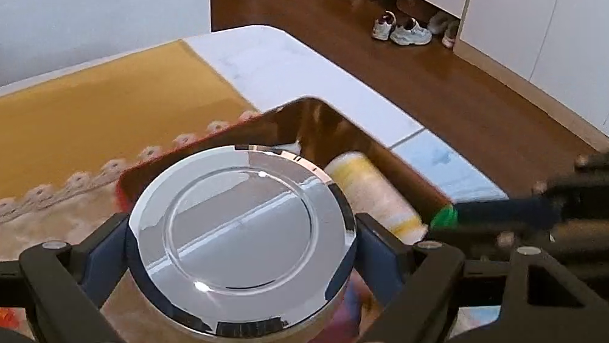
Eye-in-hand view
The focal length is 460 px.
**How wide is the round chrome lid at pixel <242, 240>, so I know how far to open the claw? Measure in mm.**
around 68 mm

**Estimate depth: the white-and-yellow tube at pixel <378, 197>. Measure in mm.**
around 299 mm

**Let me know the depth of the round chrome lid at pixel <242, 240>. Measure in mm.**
around 133 mm

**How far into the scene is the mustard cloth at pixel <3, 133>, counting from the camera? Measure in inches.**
around 16.3 in

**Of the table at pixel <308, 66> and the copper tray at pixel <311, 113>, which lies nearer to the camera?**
the copper tray

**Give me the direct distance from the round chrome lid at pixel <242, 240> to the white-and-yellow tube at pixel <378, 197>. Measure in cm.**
around 19.1 cm

